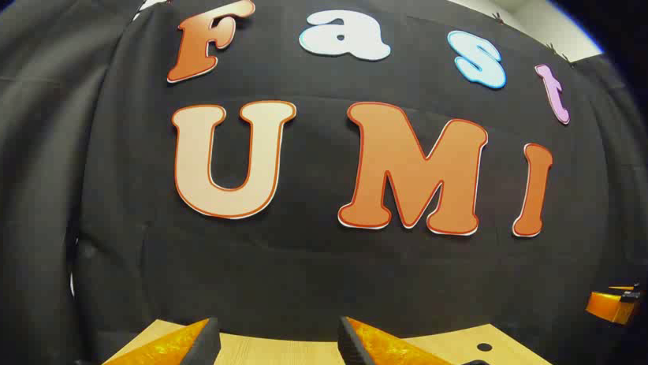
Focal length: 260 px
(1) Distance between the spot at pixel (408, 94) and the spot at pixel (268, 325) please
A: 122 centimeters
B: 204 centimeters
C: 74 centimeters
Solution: C
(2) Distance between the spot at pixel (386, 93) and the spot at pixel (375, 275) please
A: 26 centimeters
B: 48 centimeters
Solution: B
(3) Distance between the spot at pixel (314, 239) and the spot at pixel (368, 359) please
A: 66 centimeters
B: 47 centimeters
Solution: B
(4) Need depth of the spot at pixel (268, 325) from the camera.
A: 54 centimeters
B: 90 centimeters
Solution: A
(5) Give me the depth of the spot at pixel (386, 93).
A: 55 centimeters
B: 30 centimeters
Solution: A
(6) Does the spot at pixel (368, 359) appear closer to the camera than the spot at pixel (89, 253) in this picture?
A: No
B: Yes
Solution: B
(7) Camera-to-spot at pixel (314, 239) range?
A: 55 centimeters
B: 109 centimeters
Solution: A
